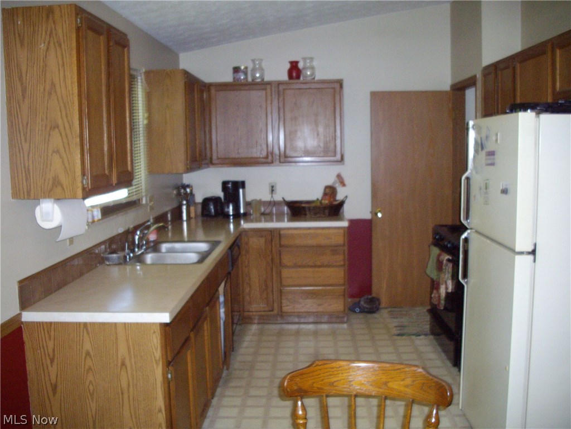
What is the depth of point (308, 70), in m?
5.47
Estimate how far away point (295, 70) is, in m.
5.48
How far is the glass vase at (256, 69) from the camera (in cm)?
558.9
